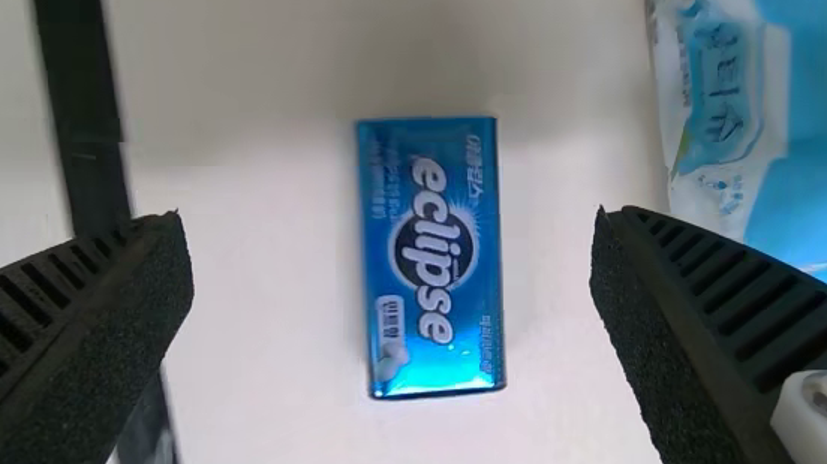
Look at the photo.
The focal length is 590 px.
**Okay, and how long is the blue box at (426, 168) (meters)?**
Approx. 0.077 meters

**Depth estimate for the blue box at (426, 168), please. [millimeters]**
Approx. 161 millimeters

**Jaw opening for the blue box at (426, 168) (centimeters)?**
Approx. 3.7 centimeters

